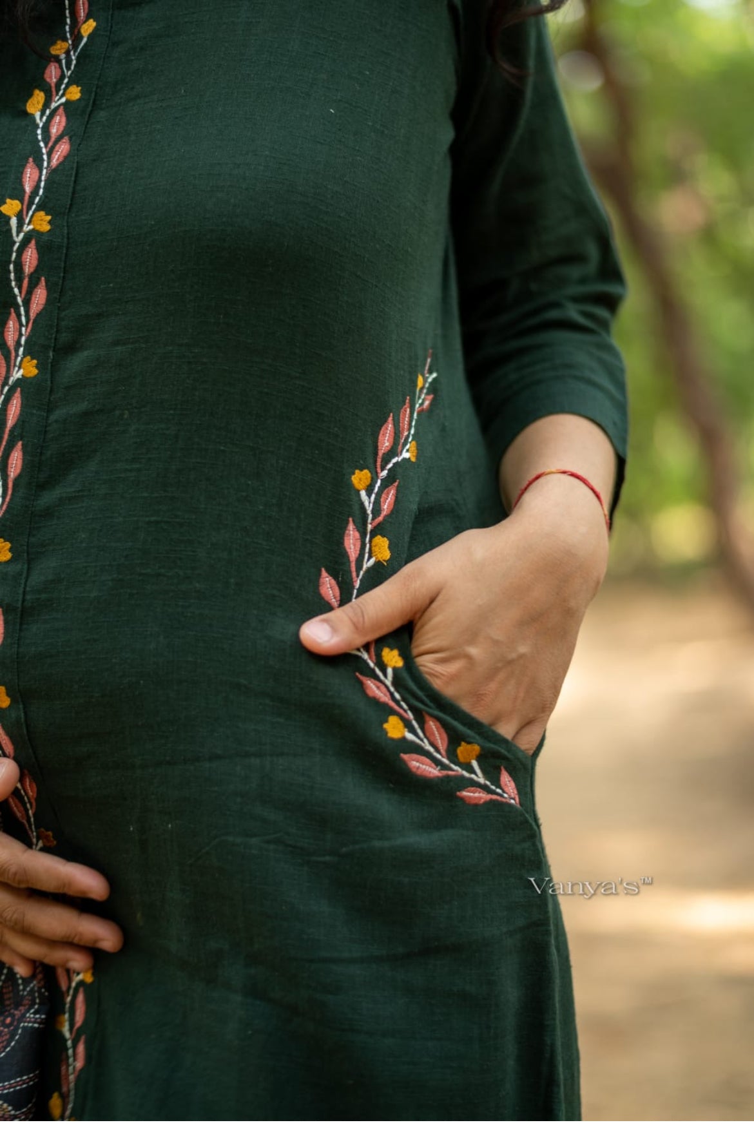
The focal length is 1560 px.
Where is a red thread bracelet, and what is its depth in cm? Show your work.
Location: (571, 475)
Endpoints: (527, 480), (603, 500)
Apparent size = √((603 - 527)² + (500 - 480)²) = 79 px
Real size ≈ 4.3 cm
Depth = focal length · real size / apparent size = 1560 · 4.3 / 79 = 84.9 cm
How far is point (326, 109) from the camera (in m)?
0.772
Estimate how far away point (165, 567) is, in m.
0.749
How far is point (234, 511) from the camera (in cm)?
75.3
